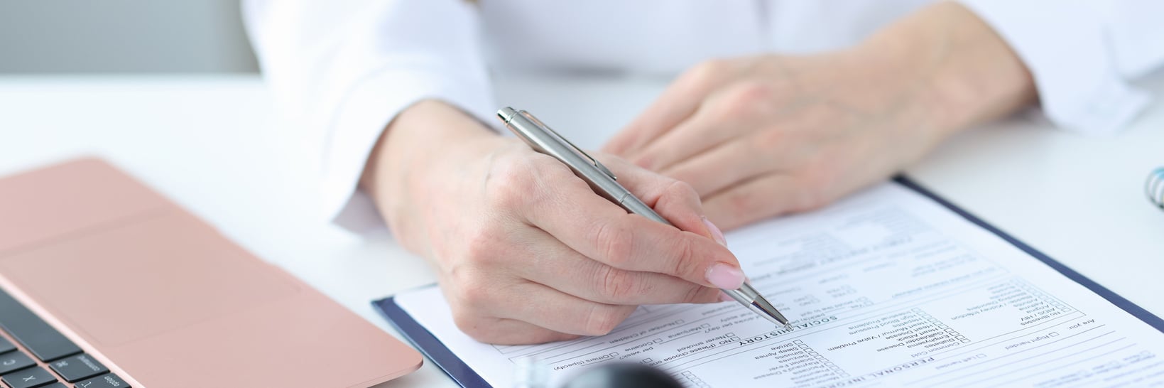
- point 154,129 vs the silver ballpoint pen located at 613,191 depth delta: 10.5 inches
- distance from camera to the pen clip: 21.1 inches
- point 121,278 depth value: 23.8 inches
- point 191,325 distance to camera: 22.3 inches
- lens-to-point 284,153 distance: 29.9 inches
